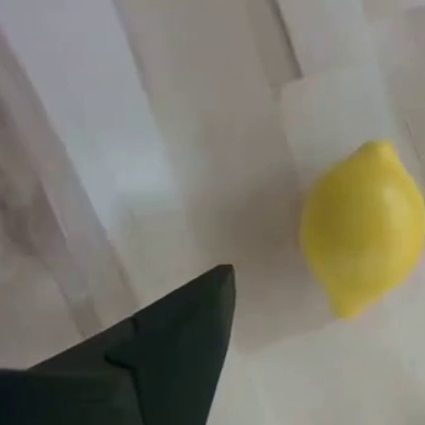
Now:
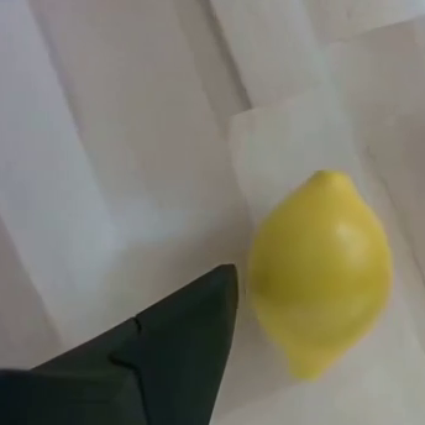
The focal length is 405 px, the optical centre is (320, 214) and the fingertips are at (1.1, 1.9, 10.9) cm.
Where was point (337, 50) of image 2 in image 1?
[382, 26]
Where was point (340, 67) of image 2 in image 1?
[384, 42]
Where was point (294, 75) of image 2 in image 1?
[342, 48]
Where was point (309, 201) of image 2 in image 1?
[359, 169]
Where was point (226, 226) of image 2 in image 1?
[276, 182]
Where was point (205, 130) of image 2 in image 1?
[259, 94]
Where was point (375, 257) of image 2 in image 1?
[414, 219]
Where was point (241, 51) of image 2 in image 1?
[294, 21]
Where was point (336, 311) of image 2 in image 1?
[376, 263]
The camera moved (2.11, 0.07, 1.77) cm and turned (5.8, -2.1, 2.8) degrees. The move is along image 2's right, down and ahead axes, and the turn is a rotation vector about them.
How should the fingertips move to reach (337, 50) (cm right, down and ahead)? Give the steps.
Match in image 1: (382, 26)
Lens distortion: small
With the camera's turn undone = (382, 26) rotated by (-5.8, 2.1, -2.8) degrees = (386, 70)
Shift in x = 386 - 337 = 49 px
Pixels from centre = 386 - 320 = 66 px
Depth = (focal length * move right - pixels from centre * move ahead) / shift = (405 * 2.11 - 66 * 1.77) / 49 = (854.55 - 116.82) / 49 = 737.73 / 49 = 15.1 cm
Right of the camera = (x - centre x) * depth / focal length = (337 - 320) * 15.1 / 405 = 0.6 cm
Down from the camera = (y - centre y) * depth / focal length = (50 - 214) * 15.1 / 405 = -6.1 cm
From the fingertips = (right, down, depth) - fingertips = (0.6, -6.1, 15.1) - (1.1, 1.9, 10.9) = (-0.5, -8.0, 4.2) cm
Between the fingers? no
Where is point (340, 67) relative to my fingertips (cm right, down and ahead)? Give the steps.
Match in image 1: (384, 42)
Lens distortion: small
With the camera's turn undone = (384, 42) rotated by (-5.8, 2.1, -2.8) degrees = (389, 85)
Shift in x = 389 - 340 = 49 px
Pixels from centre = 389 - 320 = 69 px
Depth = (focal length * move right - pixels from centre * move ahead) / shift = (405 * 2.11 - 69 * 1.77) / 49 = (854.55 - 122.13) / 49 = 732.42 / 49 = 14.9 cm
Right of the camera = (x - centre x) * depth / focal length = (340 - 320) * 14.9 / 405 = 0.7 cm
Down from the camera = (y - centre y) * depth / focal length = (67 - 214) * 14.9 / 405 = -5.4 cm
From the fingertips = (right, down, depth) - fingertips = (0.7, -5.4, 14.9) - (1.1, 1.9, 10.9) = (-0.4, -7.3, 4.0) cm
Between the fingers? no
